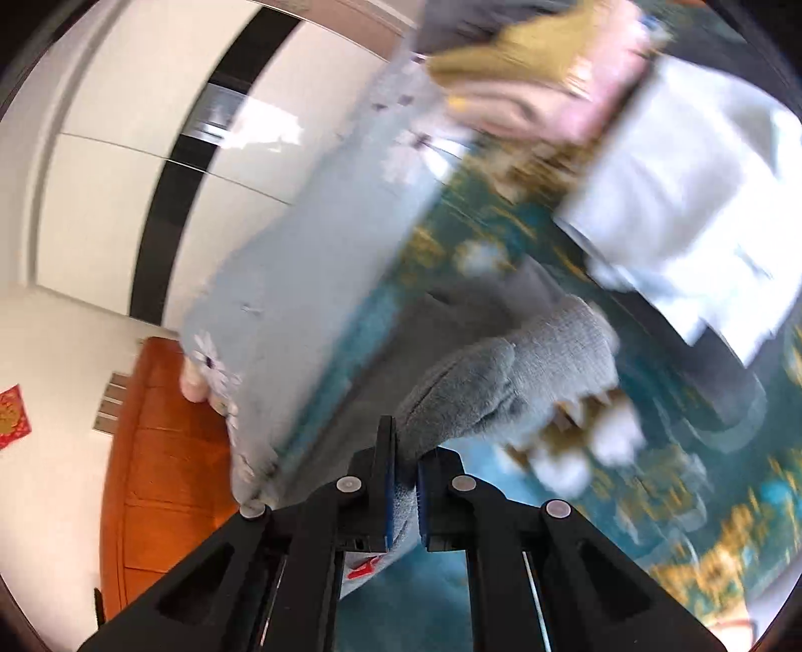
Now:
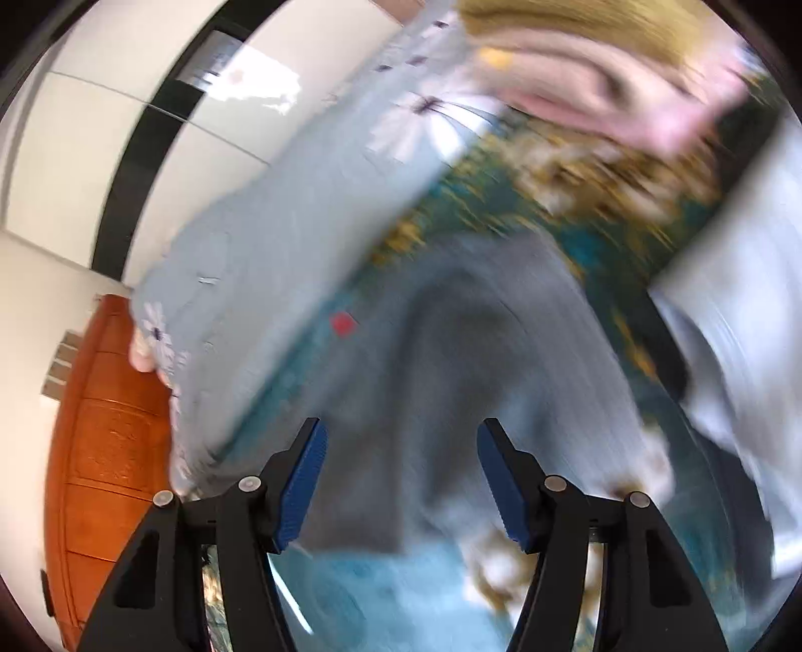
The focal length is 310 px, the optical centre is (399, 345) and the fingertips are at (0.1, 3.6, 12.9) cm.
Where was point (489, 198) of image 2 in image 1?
[474, 202]
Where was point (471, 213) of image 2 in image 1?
[463, 214]
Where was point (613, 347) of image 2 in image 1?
[563, 272]
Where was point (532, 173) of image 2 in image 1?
[498, 177]
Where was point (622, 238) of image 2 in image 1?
[557, 206]
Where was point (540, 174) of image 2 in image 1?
[503, 177]
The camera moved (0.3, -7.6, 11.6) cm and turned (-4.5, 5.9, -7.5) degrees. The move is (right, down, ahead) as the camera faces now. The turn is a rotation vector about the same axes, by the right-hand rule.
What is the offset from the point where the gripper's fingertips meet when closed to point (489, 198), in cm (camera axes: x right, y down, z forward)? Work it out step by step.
Same point in image 1: (474, 202)
Lens distortion: too large to triangulate
Depth by eye: about 26.7 cm
Right of the camera: about 8.8 cm
Down from the camera: about -14.2 cm
From the fingertips = (right, down, depth) - fingertips = (8.8, -14.2, 26.7) - (0.1, 3.6, 12.9) = (8.7, -17.8, 13.8) cm
Would closing now pinch that exact spot? no
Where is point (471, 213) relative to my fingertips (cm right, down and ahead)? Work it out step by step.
Same point in image 1: (463, 214)
Lens distortion: too large to triangulate
Depth by eye: about 27.9 cm
Right of the camera: about 7.1 cm
Down from the camera: about -12.9 cm
From the fingertips = (right, down, depth) - fingertips = (7.1, -12.9, 27.9) - (0.1, 3.6, 12.9) = (7.0, -16.5, 15.0) cm
Would closing now pinch that exact spot? no
